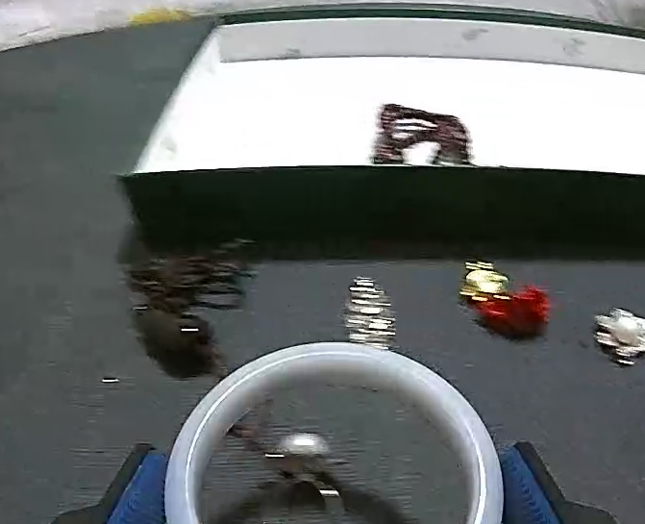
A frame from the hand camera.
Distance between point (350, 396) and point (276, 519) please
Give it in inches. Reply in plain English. Straight line: 1.8 inches.
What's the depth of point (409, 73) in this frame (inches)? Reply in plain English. Around 14.4 inches.
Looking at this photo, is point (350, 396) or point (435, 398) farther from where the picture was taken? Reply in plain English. Point (350, 396) is the farther one.
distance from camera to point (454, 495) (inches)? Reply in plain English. The camera is 6.0 inches from point (454, 495).
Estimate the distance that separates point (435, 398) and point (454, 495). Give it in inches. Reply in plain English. Around 1.9 inches, point to point.
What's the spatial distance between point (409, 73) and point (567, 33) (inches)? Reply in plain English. Around 4.8 inches.
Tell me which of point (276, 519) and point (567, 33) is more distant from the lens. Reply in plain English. My answer is point (567, 33).
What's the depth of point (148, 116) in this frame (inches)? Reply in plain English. Depth: 13.2 inches.
